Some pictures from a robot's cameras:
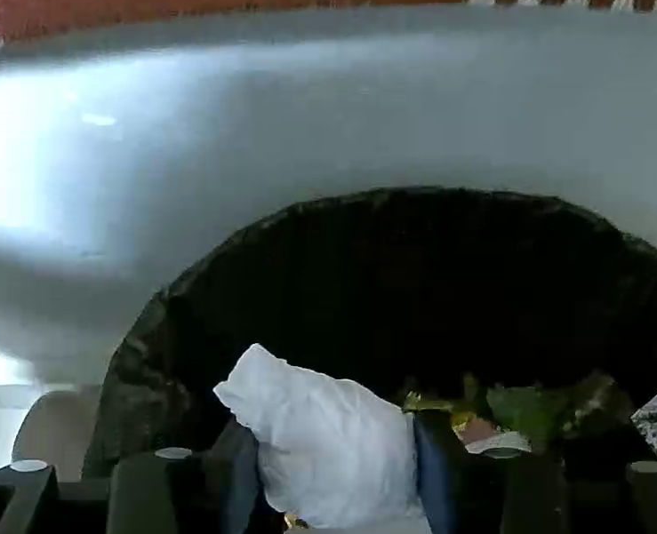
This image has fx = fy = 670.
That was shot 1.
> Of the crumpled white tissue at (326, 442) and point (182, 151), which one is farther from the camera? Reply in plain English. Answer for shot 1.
That's point (182, 151).
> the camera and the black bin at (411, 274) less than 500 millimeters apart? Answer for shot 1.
yes
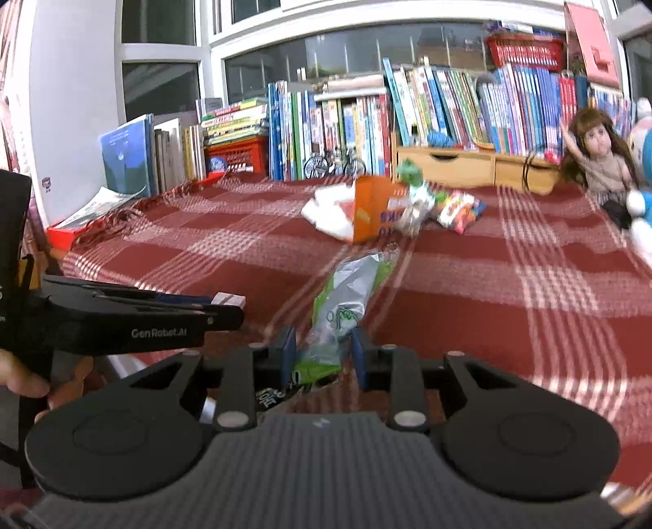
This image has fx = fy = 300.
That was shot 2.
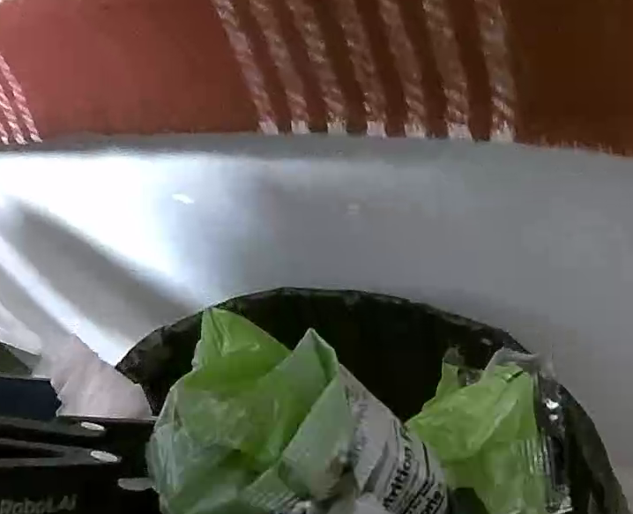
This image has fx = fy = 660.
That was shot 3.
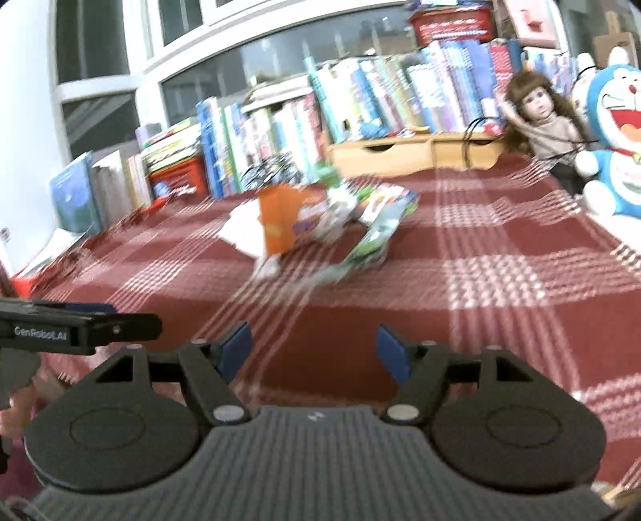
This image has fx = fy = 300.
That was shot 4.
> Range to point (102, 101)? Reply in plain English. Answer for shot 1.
269 millimeters or so.
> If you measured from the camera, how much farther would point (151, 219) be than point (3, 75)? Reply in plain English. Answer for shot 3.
Close to 171 millimeters.
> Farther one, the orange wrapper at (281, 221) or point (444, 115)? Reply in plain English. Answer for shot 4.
Point (444, 115), I'd say.
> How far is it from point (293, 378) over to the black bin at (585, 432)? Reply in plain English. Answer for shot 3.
178 millimeters
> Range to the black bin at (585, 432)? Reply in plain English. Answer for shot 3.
Roughly 246 millimeters.
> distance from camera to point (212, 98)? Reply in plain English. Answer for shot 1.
I'd estimate 274 millimeters.
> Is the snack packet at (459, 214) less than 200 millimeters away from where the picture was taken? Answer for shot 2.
no
